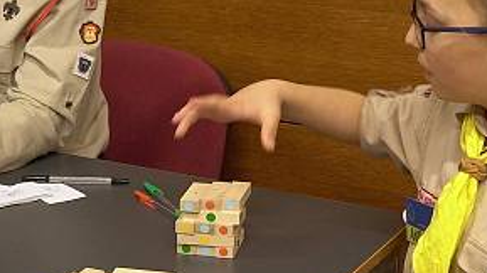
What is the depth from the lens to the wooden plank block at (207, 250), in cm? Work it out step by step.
Edge pixels: (176, 250), (238, 251)
Real size parallel to the image plane ≈ 10.2 cm
Size in pixels = √((238 - 176)² + (251 - 250)²) = 62 px
Focal length ≈ 1210 px
Distance = focal length × real size / size in pixels = 1210 × 10.2 / 62 = 199.1 cm
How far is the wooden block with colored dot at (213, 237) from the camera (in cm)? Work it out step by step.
Edge pixels: (176, 236), (243, 236)
Real size parallel to the image plane ≈ 10.9 cm
Size in pixels = 243 - 176 = 67 px
Distance = focal length × real size / size in pixels = 1210 × 10.9 / 67 = 196.9 cm
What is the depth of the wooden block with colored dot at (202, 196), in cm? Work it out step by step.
Edge pixels: (178, 209), (222, 183)
Real size parallel to the image plane ≈ 8.4 cm
Size in pixels = √((222 - 178)² + (209 - 183)²) = 51 px
Distance = focal length × real size / size in pixels = 1210 × 8.4 / 51 = 199.3 cm
